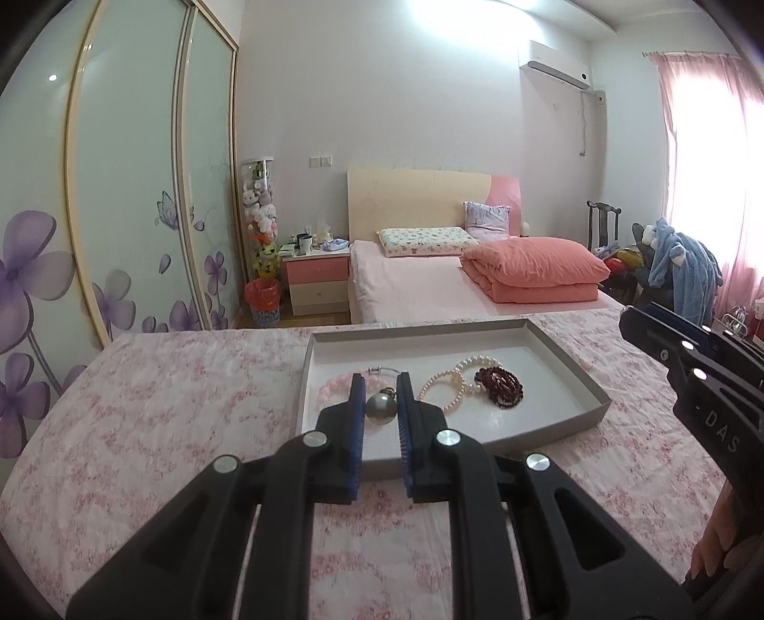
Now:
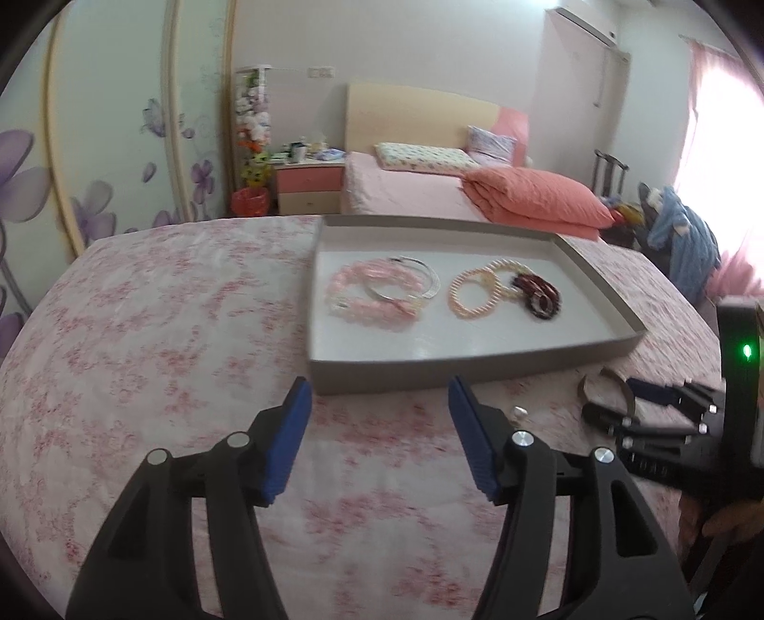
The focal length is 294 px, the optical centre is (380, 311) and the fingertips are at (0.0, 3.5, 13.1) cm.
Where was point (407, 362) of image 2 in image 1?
[376, 460]
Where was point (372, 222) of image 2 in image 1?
[355, 336]
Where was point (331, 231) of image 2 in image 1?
[320, 347]
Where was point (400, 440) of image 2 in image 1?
[364, 516]
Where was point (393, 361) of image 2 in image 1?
[365, 460]
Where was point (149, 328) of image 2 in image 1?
[175, 424]
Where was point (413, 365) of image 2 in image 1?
[381, 462]
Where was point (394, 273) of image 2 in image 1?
[371, 383]
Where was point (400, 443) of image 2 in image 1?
[364, 519]
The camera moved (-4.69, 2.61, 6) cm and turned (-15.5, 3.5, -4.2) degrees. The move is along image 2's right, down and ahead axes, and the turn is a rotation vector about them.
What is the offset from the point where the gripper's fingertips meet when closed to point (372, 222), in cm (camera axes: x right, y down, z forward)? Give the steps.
Same point in image 1: (355, 336)
Lens distortion: small
Without the rotation = (355, 336) rotated by (15.5, -3.5, 4.2) degrees = (337, 253)
Disparity in x = 337 - 372 = -35 px
Pixels from centre = 337 - 380 = -43 px
Depth = (focal length * move right - pixels from centre * move ahead) / disparity = (294 * (-4.69) - (-43) * 6) / (-35) = (-1378.86 - (-258)) / (-35) = -1120.86 / (-35) = 32.0 cm
Right of the camera ≈ -1.0 cm
Down from the camera ≈ -9.9 cm
Offset = (right, down, depth) - fingertips = (-1.0, -9.9, 32.0) - (0.0, 3.5, 13.1) = (-1.0, -13.4, 18.9) cm
If I closed now, would that point be between the fingertips? no
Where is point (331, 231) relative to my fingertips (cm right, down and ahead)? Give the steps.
Same point in image 1: (320, 347)
Lens distortion: too large to triangulate
Estimated depth ≈ 31.8 cm
Right of the camera ≈ -5.6 cm
Down from the camera ≈ -8.9 cm
Offset = (right, down, depth) - fingertips = (-5.6, -8.9, 31.8) - (0.0, 3.5, 13.1) = (-5.6, -12.4, 18.7) cm
If I closed now, would that point be between the fingertips? no
